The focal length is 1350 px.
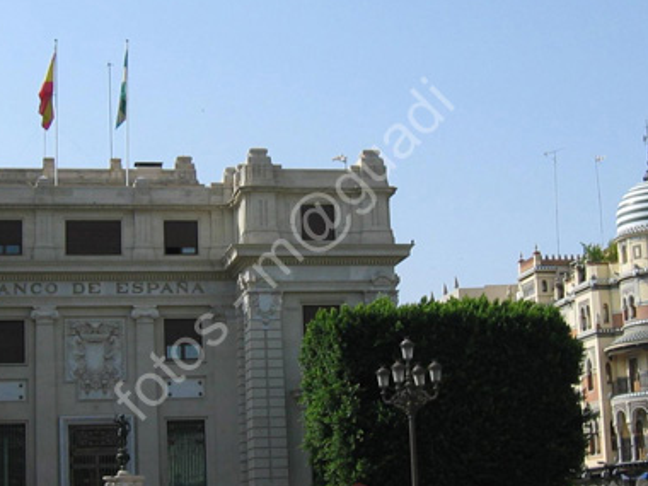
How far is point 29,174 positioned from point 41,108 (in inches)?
108

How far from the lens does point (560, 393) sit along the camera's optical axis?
42403mm

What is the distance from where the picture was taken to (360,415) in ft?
134

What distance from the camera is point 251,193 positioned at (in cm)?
4837

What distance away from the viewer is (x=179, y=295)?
160 feet

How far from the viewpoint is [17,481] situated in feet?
153

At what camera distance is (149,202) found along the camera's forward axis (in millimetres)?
49172

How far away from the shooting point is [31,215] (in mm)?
48301

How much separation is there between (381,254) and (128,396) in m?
10.3

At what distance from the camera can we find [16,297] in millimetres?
47418

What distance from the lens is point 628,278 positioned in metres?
74.7

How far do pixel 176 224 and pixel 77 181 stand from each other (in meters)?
3.96

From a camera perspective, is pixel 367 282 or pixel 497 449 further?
pixel 367 282

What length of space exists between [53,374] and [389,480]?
43.9 ft

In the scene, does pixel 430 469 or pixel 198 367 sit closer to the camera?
pixel 430 469

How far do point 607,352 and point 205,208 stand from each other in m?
33.7

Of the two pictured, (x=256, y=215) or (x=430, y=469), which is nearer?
(x=430, y=469)

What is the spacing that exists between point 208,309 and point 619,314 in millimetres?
36808

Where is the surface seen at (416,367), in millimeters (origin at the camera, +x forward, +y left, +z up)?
(32515, -2227, -2989)

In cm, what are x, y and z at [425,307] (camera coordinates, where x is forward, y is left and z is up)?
(4244, -317, -203)

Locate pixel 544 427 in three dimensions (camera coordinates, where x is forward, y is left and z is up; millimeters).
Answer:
(41930, -6816, -5692)
